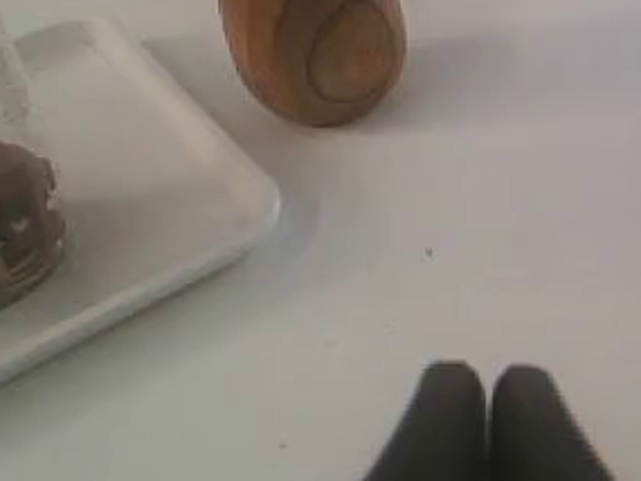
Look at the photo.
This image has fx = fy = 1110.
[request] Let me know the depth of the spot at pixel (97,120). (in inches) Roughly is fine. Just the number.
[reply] 22
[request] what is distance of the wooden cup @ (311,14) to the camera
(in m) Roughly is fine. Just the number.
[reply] 0.47
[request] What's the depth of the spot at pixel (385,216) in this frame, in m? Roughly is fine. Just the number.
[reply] 0.44
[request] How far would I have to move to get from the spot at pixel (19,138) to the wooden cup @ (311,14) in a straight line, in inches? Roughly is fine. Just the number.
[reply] 5
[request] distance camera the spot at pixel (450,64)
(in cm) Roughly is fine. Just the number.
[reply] 52
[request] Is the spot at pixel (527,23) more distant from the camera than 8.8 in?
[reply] Yep
